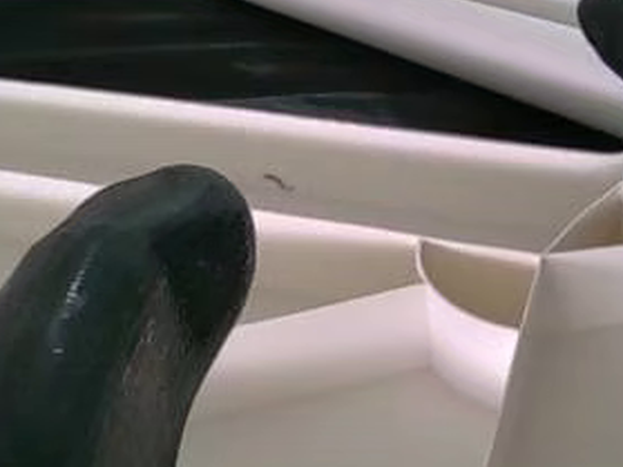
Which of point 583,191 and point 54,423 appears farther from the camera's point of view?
point 583,191

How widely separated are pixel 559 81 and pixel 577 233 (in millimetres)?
91

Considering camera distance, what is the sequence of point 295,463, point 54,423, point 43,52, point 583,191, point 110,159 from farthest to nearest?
point 43,52 → point 110,159 → point 583,191 → point 295,463 → point 54,423

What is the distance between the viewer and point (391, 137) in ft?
1.013

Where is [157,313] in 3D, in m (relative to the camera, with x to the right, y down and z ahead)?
(-0.013, 0.007, 0.077)

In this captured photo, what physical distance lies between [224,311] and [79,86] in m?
0.331

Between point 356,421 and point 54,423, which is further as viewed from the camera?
point 356,421

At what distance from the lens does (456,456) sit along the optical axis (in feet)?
0.729

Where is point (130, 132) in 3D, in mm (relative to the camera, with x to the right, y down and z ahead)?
(-68, -38, 347)

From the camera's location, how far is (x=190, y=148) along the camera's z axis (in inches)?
13.33

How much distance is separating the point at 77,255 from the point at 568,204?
0.231 metres

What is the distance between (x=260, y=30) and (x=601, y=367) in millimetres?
260

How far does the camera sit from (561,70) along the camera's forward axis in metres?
0.339

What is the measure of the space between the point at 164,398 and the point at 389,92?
1.023ft

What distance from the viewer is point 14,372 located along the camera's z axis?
0.064 meters

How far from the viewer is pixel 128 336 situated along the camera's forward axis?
2.78 inches

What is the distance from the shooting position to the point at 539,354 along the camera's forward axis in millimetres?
242

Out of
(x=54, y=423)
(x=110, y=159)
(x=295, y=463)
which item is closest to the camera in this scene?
(x=54, y=423)

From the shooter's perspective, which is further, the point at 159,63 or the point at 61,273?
the point at 159,63

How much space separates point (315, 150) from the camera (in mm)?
319

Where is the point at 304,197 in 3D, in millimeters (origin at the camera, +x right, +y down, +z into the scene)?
(-2, -13, 318)

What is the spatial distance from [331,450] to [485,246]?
0.250ft

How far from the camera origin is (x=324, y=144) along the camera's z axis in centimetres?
31.8
